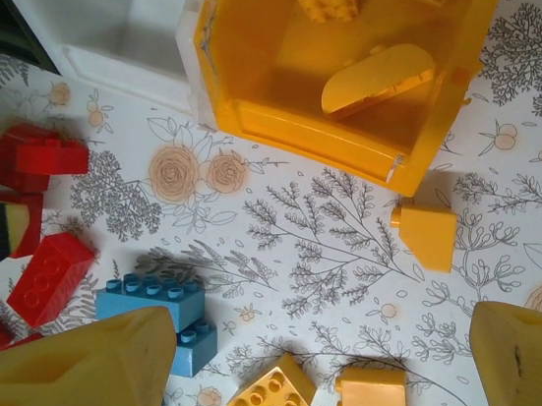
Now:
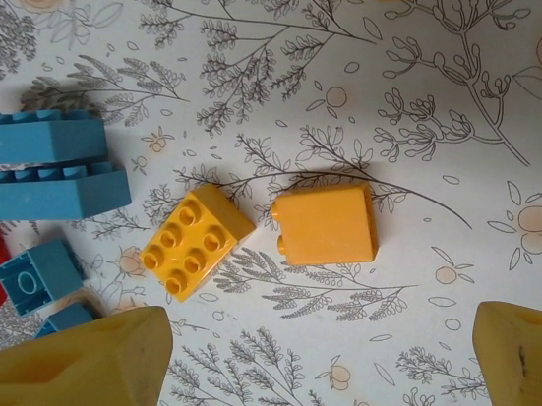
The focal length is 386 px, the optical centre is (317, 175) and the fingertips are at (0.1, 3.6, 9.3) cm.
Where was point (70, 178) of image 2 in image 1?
[188, 345]
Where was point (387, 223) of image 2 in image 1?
[415, 402]
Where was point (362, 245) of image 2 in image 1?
out of view
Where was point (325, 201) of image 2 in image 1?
[376, 388]
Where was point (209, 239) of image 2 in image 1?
[289, 404]
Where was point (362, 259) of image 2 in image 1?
out of view
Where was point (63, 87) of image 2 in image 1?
[175, 259]
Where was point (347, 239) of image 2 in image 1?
out of view
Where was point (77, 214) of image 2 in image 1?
[189, 374]
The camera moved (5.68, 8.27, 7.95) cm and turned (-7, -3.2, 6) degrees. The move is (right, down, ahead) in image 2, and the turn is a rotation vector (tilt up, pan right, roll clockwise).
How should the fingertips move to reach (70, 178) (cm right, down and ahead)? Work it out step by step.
Match in image 1: (188, 345)
Lens distortion: small
Corrected for the turn = (188, 345) rotated by (7, 3.2, -6) degrees = (232, 300)
Shift in x = 232 - 70 = 162 px
Pixels from centre = 232 - 317 = -85 px
Depth = (focal length * move right - pixels from centre * move ahead) / shift = (386 * 5.68 - (-85) * 7.95) / 162 = (2192.48 - (-675.75)) / 162 = 2868.23 / 162 = 17.7 cm
Right of the camera: about -11.5 cm
Down from the camera: about 0.1 cm
From the fingertips = (right, down, depth) - fingertips = (-11.5, 0.1, 17.7) - (0.1, 3.6, 9.3) = (-11.6, -3.5, 8.4) cm
Would closing now pinch that exact spot? no
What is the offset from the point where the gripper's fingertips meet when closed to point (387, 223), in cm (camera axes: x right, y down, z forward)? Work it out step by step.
Match in image 1: (415, 402)
Lens distortion: small
Corrected for the turn = (415, 402) rotated by (7, 3.2, -6) degrees = (452, 334)
Shift in y = 334 - 223 = 111 px
Pixels from centre = 334 - 175 = 159 px
Depth = (focal length * move down - pixels from centre * move ahead) / shift = (386 * 8.27 - 159 * 7.95) / 111 = (3192.22 - 1264.05) / 111 = 1928.17 / 111 = 17.4 cm
Right of the camera = (x - centre x) * depth / focal length = (387 - 317) * 17.4 / 386 = 3.2 cm
Down from the camera = (y - centre y) * depth / focal length = (223 - 175) * 17.4 / 386 = 2.2 cm
From the fingertips = (right, down, depth) - fingertips = (3.2, 2.2, 17.4) - (0.1, 3.6, 9.3) = (3.1, -1.4, 8.1) cm
Would closing now pinch that exact spot? no
